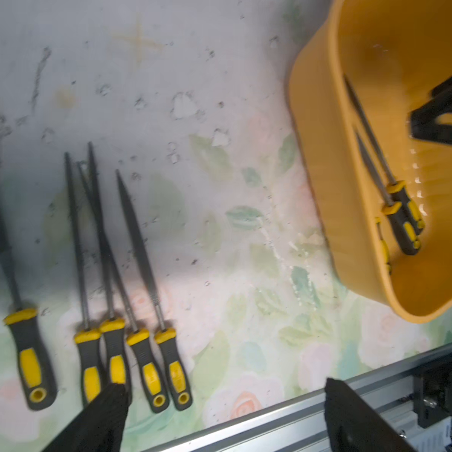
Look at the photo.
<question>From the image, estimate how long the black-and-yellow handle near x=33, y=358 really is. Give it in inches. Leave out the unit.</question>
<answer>2.4</answer>
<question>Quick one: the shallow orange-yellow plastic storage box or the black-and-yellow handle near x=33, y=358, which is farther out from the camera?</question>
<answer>shallow orange-yellow plastic storage box</answer>
